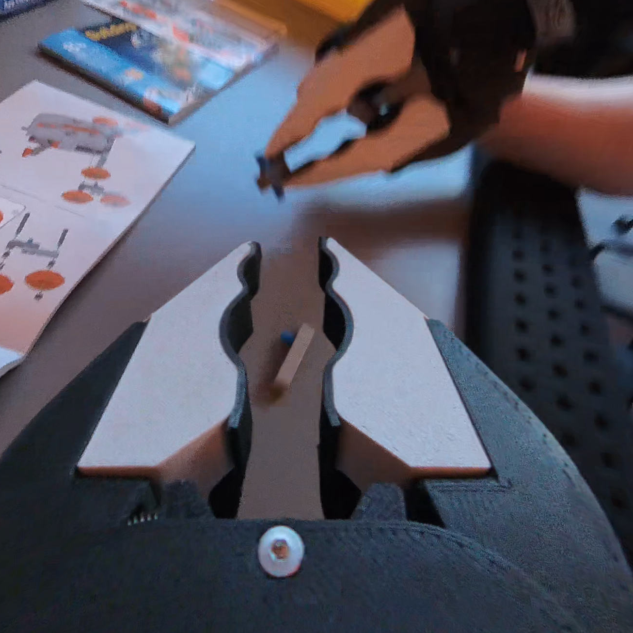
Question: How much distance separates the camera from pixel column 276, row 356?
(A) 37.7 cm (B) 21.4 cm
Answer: B

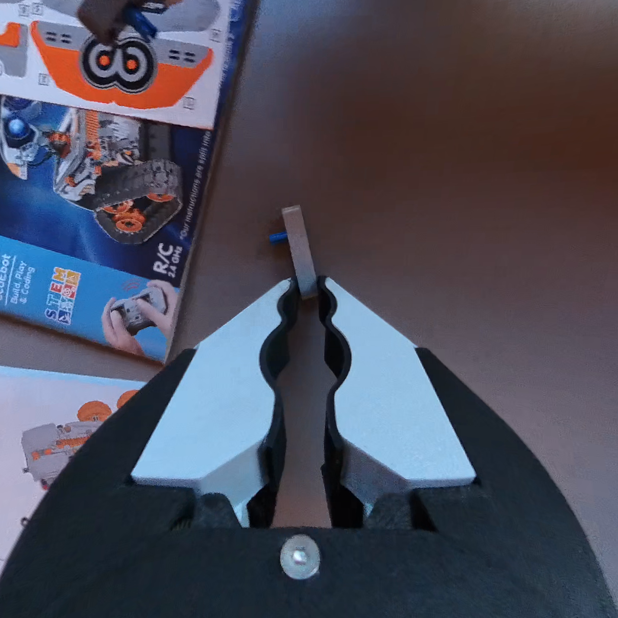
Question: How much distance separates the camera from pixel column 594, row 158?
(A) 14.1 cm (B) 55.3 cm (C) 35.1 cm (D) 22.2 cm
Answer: A

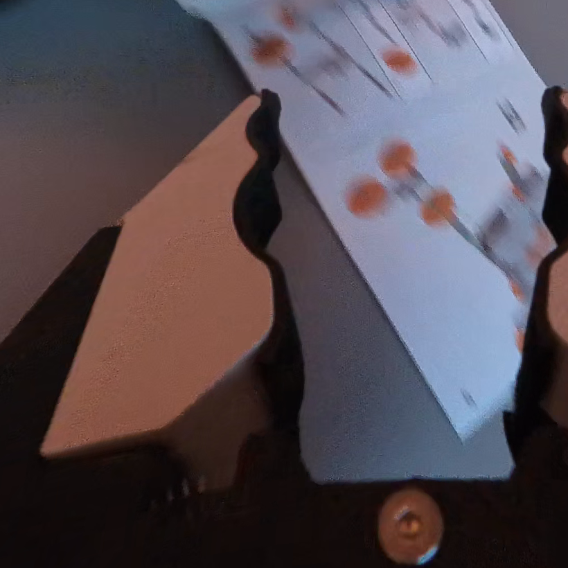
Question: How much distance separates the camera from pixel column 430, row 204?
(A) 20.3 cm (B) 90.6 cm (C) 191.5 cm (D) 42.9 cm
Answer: A

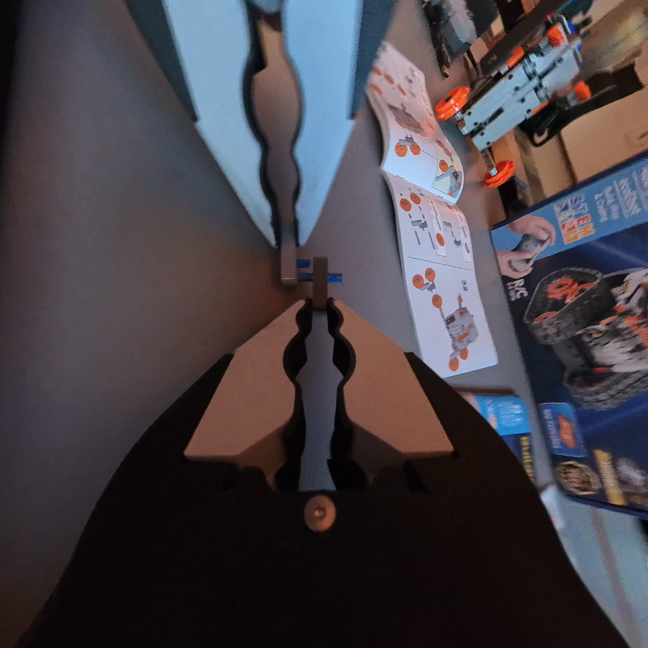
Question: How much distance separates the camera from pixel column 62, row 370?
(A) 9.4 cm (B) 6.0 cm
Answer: A

